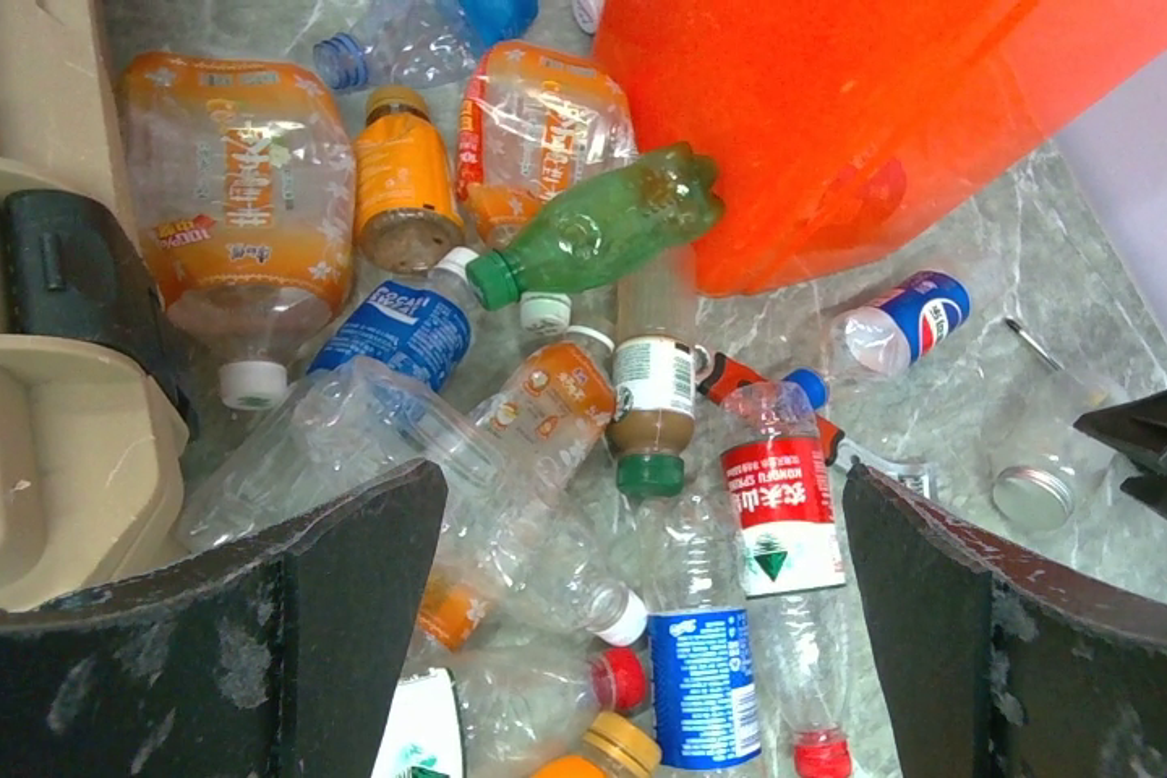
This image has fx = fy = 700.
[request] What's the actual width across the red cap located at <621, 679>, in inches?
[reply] 1.1 inches.
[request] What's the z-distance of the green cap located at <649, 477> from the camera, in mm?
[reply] 409 millimetres.
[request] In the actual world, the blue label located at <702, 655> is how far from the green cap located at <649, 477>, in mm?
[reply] 102 millimetres.
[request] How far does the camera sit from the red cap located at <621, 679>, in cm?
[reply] 37.7 centimetres.
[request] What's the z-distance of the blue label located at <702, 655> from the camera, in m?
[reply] 0.368 metres.
